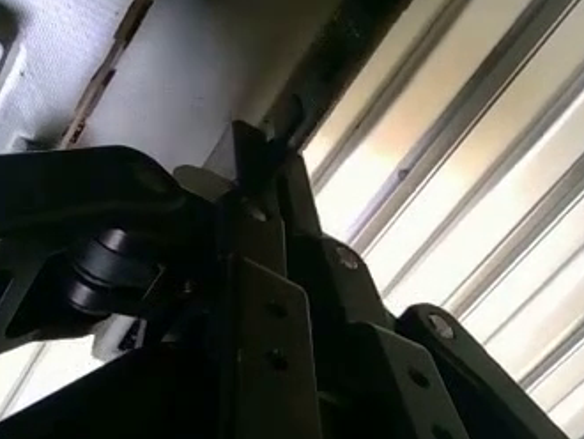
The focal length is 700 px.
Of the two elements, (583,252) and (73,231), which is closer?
(73,231)

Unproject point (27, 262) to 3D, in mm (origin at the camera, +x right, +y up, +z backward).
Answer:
(-36, -6, -92)

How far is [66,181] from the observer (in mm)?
97

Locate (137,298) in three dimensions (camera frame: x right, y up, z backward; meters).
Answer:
(-0.024, -0.012, -0.109)

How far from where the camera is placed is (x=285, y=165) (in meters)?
0.139

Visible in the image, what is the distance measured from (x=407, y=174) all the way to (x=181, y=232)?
0.306ft

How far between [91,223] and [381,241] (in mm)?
115

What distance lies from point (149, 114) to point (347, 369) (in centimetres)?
9.0

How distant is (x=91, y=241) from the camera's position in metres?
0.104

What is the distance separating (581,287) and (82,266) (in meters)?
0.162

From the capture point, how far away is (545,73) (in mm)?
177

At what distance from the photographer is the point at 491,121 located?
0.182 metres

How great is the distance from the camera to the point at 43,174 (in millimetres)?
96

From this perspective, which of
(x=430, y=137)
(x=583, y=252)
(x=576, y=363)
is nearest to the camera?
(x=430, y=137)

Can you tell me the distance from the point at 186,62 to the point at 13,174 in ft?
0.236

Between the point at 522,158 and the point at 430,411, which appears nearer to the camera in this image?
the point at 430,411

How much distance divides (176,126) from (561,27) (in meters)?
0.095

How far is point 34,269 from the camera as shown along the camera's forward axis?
0.095 m

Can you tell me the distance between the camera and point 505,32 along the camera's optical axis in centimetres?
17.0

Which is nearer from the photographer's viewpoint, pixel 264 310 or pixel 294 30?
pixel 264 310

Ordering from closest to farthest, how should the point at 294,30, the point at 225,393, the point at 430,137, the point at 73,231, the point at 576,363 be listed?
1. the point at 225,393
2. the point at 73,231
3. the point at 294,30
4. the point at 430,137
5. the point at 576,363

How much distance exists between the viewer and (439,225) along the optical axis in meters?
0.198

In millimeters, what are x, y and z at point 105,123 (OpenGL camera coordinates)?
(-44, 23, -162)
